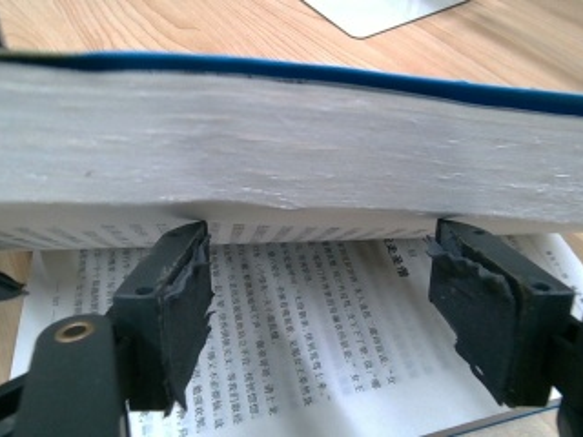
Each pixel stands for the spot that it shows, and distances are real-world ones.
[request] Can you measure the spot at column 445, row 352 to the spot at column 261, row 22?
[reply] It comes to 28.3 centimetres.
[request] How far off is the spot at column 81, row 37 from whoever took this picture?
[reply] 30.9 centimetres from the camera.
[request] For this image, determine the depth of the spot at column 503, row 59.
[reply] Somewhere near 29.9 centimetres.
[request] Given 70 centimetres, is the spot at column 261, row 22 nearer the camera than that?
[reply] yes
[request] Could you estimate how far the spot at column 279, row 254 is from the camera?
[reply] That's 19.4 centimetres.
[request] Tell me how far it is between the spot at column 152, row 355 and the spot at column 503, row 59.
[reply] Approximately 32.9 centimetres.
